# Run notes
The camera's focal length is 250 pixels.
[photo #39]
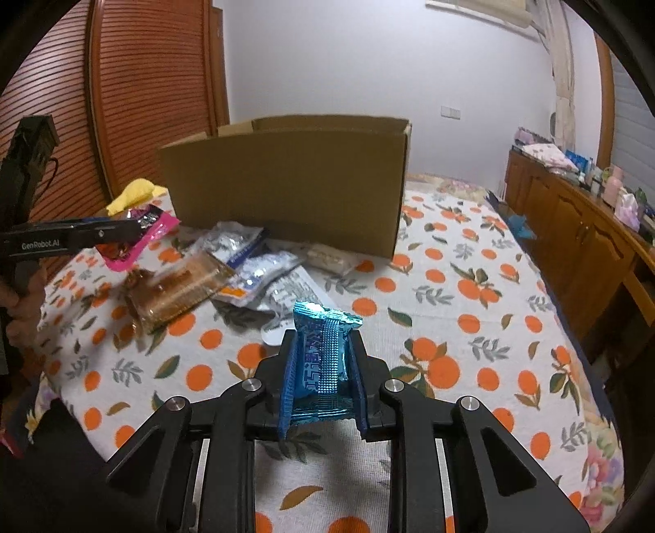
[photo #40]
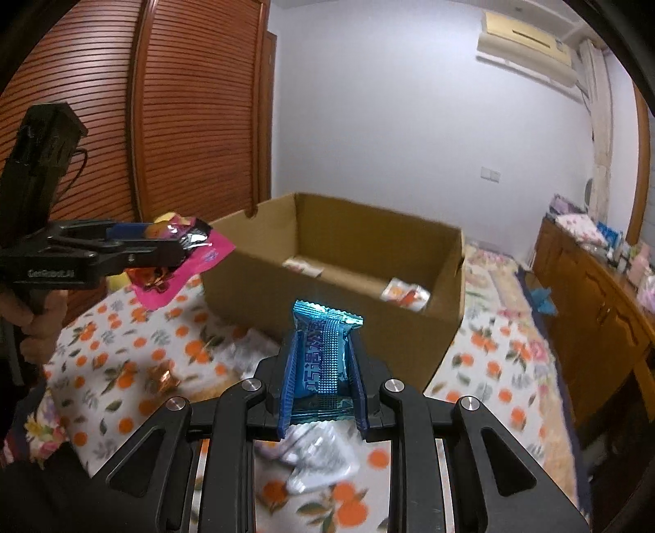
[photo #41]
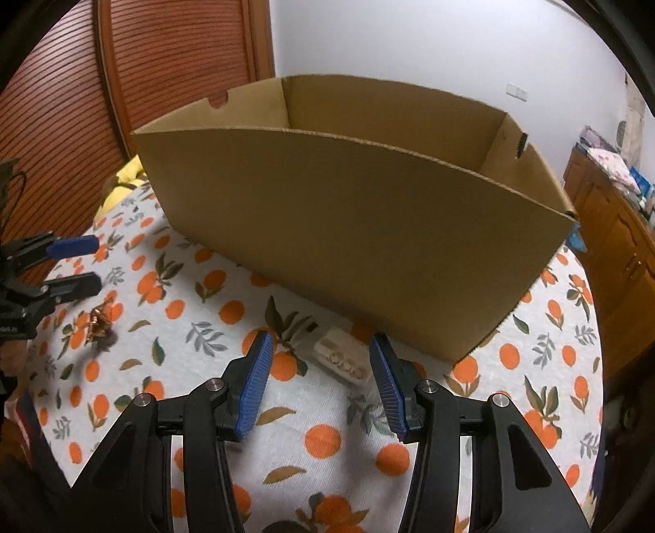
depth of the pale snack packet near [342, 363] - 13.6 centimeters
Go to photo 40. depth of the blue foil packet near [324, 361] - 10.4 centimeters
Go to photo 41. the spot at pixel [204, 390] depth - 7.2 centimeters
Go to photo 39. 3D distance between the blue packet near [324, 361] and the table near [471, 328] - 13.6 centimeters
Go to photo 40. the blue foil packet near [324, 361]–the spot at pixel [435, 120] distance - 205.0 centimeters
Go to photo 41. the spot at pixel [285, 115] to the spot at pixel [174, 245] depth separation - 8.4 centimeters
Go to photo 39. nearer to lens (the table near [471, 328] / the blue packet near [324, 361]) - the blue packet
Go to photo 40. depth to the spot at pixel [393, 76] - 146.7 centimeters
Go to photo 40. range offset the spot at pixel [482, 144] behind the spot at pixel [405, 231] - 107.6 centimeters
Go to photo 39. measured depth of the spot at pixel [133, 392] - 12.9 centimeters
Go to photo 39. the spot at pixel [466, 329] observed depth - 16.9 centimeters
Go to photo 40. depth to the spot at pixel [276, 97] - 189.1 centimeters
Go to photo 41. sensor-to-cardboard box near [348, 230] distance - 10.7 centimeters
